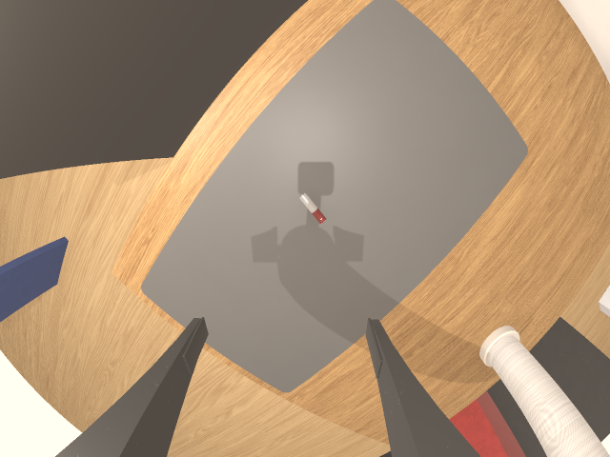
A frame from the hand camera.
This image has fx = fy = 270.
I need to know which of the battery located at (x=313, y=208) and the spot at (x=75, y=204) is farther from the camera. the spot at (x=75, y=204)
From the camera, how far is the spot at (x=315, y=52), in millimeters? I'd say 304 mm.
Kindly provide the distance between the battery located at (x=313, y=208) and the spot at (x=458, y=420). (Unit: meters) About 1.47 m apart.
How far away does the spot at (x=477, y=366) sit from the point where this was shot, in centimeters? That's 43 cm.
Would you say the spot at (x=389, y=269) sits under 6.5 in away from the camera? no
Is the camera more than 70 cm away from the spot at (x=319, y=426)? yes
